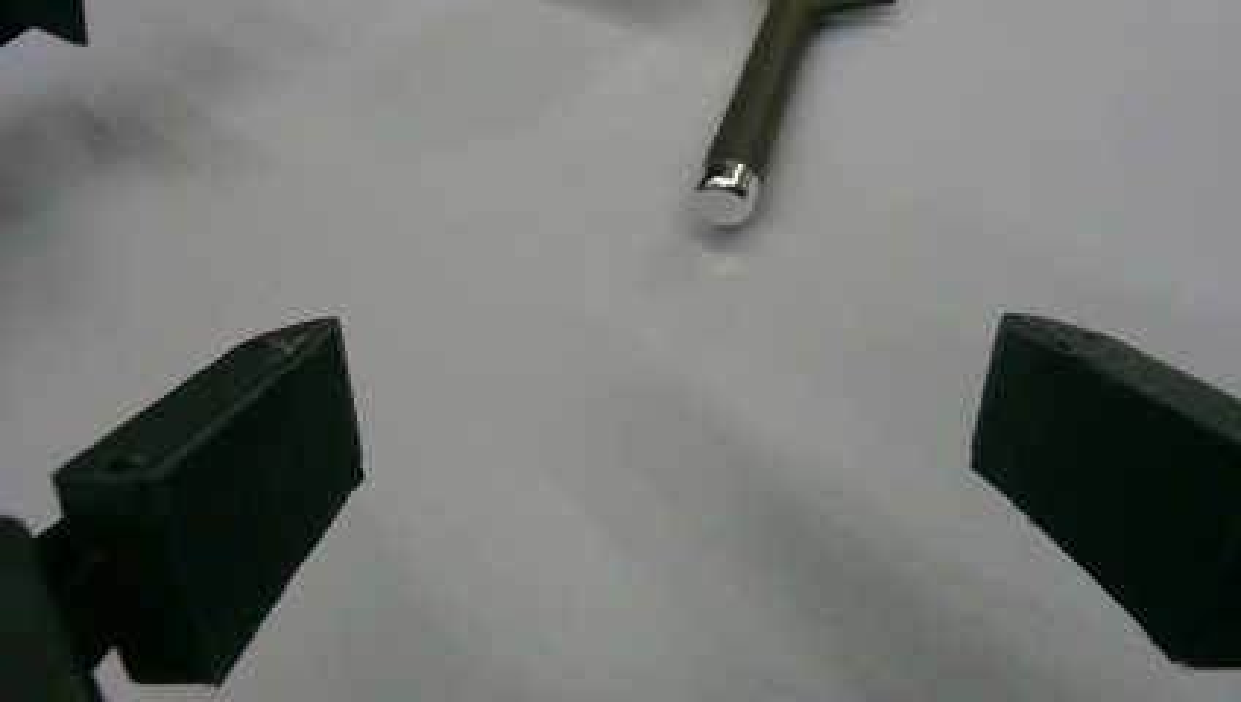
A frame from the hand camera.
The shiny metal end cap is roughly 2cm across.
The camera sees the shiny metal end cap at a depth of 18cm.
